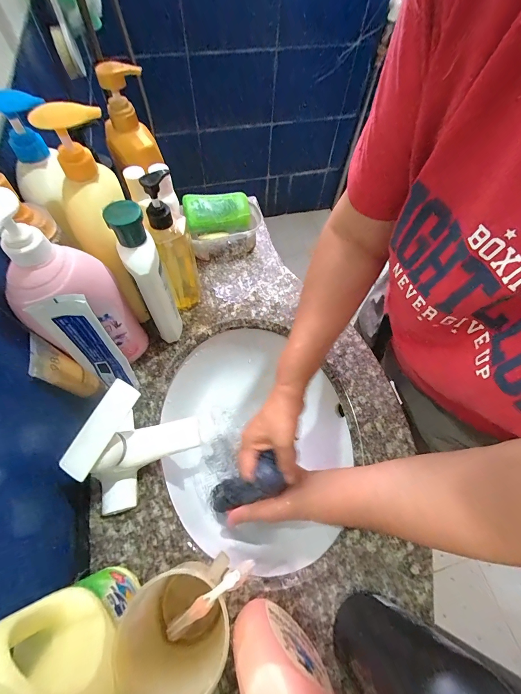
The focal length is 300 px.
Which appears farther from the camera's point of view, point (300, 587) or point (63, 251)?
point (300, 587)

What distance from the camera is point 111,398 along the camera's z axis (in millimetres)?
326

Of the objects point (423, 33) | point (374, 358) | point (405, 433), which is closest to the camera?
point (423, 33)

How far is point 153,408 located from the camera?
43.9 centimetres

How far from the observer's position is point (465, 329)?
0.275m

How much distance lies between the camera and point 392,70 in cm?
21.7

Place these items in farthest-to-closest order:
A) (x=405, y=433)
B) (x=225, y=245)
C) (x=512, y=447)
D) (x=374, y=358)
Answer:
(x=225, y=245), (x=374, y=358), (x=405, y=433), (x=512, y=447)

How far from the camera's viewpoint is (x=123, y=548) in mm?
357

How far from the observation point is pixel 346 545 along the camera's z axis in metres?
0.368

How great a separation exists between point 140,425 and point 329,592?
1.039ft

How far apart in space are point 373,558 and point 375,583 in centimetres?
2.3

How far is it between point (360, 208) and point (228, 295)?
0.287 m

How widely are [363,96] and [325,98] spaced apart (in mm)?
260

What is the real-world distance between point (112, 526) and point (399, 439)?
40.0 cm

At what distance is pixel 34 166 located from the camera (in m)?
0.348

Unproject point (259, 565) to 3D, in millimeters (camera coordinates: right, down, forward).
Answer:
(-2, 297, 403)

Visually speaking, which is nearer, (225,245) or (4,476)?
(4,476)

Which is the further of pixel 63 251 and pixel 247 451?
pixel 247 451

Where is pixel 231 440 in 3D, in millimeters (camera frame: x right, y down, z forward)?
(-54, 174, 551)

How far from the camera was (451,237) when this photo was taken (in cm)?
22.4

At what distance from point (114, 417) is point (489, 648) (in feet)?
4.465

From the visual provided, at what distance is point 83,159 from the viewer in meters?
0.309

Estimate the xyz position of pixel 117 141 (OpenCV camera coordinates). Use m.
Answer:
(-0.194, -0.279, 0.402)
